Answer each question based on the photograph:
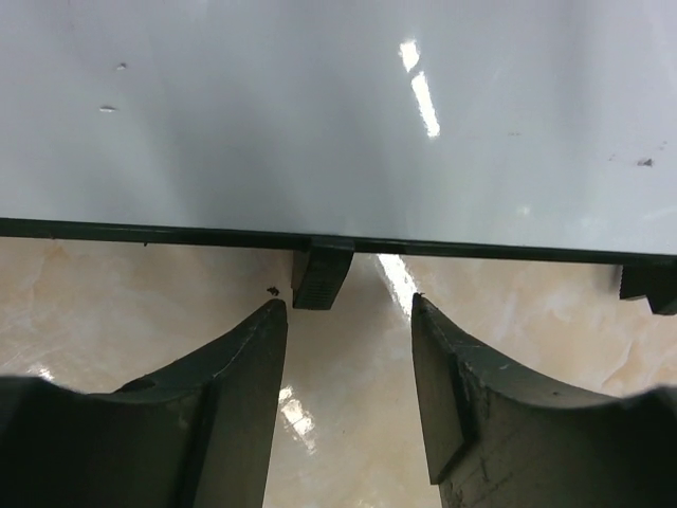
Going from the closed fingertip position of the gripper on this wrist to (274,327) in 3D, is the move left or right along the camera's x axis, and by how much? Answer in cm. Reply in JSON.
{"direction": "left", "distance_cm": 2.2}

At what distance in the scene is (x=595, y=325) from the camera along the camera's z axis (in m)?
0.191

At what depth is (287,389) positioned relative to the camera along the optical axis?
15.7 centimetres

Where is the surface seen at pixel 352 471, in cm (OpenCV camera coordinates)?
(0.4, 8.9, 16.8)

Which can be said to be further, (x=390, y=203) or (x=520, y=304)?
(x=520, y=304)

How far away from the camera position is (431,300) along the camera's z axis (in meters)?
0.167

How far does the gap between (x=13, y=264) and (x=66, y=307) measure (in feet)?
0.066

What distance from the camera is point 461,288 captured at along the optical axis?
170 millimetres

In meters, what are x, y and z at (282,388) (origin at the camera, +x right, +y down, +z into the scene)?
(-0.023, 0.051, 0.156)

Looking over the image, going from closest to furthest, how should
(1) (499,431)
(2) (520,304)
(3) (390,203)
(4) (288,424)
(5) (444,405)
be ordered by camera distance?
(1) (499,431) < (5) (444,405) < (3) (390,203) < (4) (288,424) < (2) (520,304)

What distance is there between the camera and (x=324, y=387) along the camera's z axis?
0.160 metres

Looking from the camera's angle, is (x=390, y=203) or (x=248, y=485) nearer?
(x=248, y=485)

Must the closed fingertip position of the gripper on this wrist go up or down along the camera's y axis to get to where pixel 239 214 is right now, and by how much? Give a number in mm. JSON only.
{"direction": "up", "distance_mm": 30}

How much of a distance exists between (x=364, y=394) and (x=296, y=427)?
0.096 ft

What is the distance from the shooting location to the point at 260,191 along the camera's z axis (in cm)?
11.1

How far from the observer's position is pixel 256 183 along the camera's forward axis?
0.359 ft

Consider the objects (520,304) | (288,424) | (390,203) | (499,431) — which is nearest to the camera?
(499,431)

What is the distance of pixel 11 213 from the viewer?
0.102 m

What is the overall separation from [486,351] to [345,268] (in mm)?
45

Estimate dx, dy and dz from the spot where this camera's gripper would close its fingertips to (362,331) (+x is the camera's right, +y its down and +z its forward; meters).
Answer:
(0.006, 0.011, 0.012)

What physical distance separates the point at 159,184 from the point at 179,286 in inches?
1.85

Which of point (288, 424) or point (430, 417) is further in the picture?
point (288, 424)

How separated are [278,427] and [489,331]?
95 mm

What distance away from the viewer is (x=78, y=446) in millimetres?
41

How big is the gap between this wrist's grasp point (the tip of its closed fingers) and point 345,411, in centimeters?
4.5

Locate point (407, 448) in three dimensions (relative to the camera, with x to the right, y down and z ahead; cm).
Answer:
(2.7, 8.2, 17.4)

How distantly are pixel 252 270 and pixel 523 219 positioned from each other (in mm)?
92
